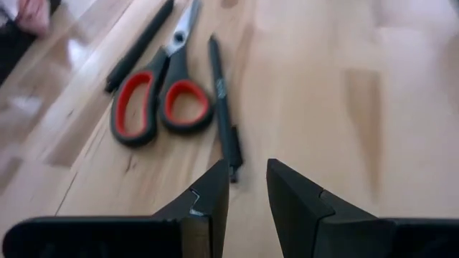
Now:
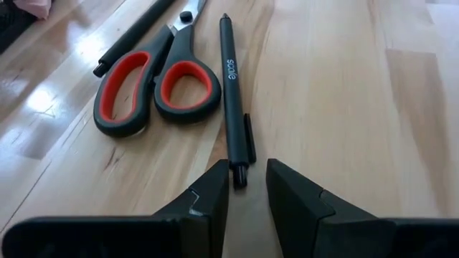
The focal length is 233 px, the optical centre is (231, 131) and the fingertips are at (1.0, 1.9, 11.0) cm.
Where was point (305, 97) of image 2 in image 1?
[281, 109]
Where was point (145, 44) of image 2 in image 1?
[145, 65]
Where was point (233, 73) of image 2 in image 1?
[222, 92]
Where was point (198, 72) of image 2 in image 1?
[193, 90]
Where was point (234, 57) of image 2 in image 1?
[222, 76]
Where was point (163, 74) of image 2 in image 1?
[165, 93]
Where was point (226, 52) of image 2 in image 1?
[216, 72]
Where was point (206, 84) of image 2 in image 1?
[201, 102]
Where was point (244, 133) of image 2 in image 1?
[234, 141]
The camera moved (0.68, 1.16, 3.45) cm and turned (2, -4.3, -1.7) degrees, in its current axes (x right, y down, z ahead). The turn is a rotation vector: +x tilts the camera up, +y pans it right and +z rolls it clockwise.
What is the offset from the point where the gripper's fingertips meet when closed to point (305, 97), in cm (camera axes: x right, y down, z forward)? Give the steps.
In image 1: (281, 109)
Lens distortion: small
Corrected for the turn = (281, 109) rotated by (-2, 4.3, 1.7) degrees = (300, 119)
Shift in y = 119 − 97 = 22 px
Pixels from centre = 119 − 131 = -12 px
Depth = (focal length × move down − pixels from centre × move ahead) ÷ shift = (233 × 1.16 − (-12) × 3.45) ÷ 22 = (270.28 − (-41.4)) ÷ 22 = 311.68 ÷ 22 = 14.2 cm
Right of the camera = (x − centre x) × depth ÷ focal length = (305 − 231) × 14.2 ÷ 233 = 4.5 cm
Down from the camera = (y − centre y) × depth ÷ focal length = (97 − 131) × 14.2 ÷ 233 = -2.1 cm
Offset = (right, down, depth) − fingertips = (4.5, -2.1, 14.2) − (1.0, 1.9, 11.0) = (3.5, -4.0, 3.2) cm
Would closing now pinch that exact spot? no
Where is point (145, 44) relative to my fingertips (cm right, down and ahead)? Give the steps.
In image 1: (145, 65)
Lens distortion: small
Corrected for the turn = (145, 65) rotated by (-2, 4.3, 1.7) degrees = (167, 73)
Shift in y = 73 − 44 = 29 px
Pixels from centre = 73 − 131 = -58 px
Depth = (focal length × move down − pixels from centre × move ahead) ÷ shift = (233 × 1.16 − (-58) × 3.45) ÷ 29 = (270.28 − (-200.1)) ÷ 29 = 470.38 ÷ 29 = 16.2 cm
Right of the camera = (x − centre x) × depth ÷ focal length = (145 − 231) × 16.2 ÷ 233 = -6.0 cm
Down from the camera = (y − centre y) × depth ÷ focal length = (44 − 131) × 16.2 ÷ 233 = -6.0 cm
Offset = (right, down, depth) − fingertips = (-6.0, -6.0, 16.2) − (1.0, 1.9, 11.0) = (-7.0, -7.9, 5.2) cm
Would closing now pinch that exact spot? no
